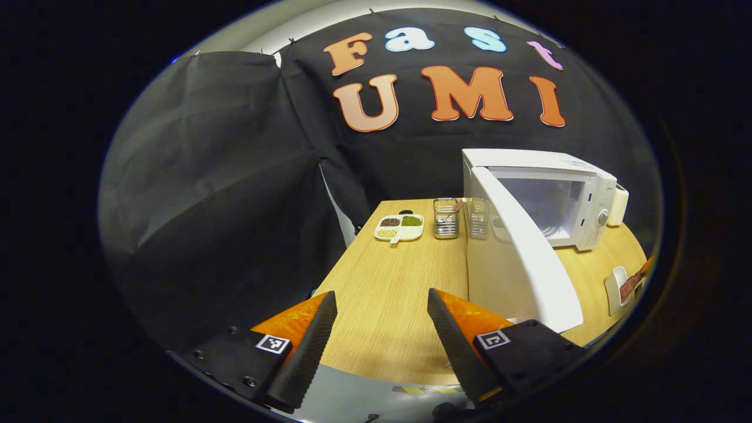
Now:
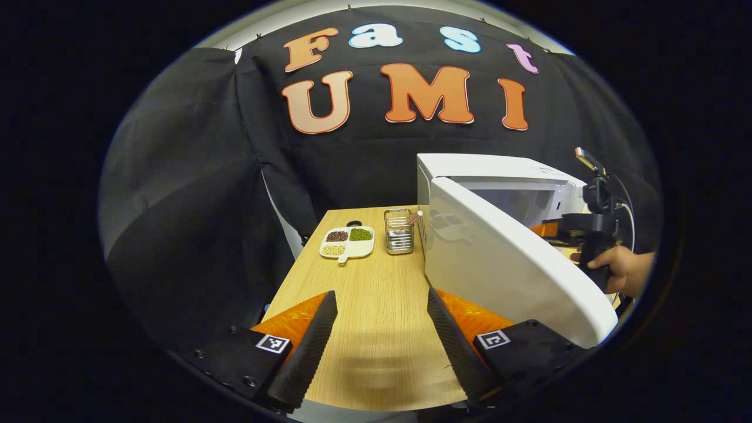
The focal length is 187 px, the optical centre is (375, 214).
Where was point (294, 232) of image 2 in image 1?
[348, 221]
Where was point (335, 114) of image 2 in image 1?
[386, 114]
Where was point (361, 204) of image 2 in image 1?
[413, 195]
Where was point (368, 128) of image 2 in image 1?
[417, 126]
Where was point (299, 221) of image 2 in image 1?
[353, 211]
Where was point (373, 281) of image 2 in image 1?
[420, 260]
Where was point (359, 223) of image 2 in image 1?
[410, 212]
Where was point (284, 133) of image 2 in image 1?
[338, 131]
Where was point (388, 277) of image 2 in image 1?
[433, 257]
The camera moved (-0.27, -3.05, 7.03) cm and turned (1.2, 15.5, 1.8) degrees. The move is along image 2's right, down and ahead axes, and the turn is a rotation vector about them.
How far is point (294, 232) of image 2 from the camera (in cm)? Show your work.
Match in image 1: (348, 221)
Lens distortion: small
Without the rotation = (348, 221) rotated by (-1.2, -15.5, -1.8) degrees = (293, 227)
Disparity in y = 227 − 232 = -5 px, too small to triangulate
Depth ≈ 100.4 cm
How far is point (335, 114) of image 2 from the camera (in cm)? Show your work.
Match in image 1: (386, 114)
Lens distortion: too large to triangulate
Depth ≈ 65.1 cm
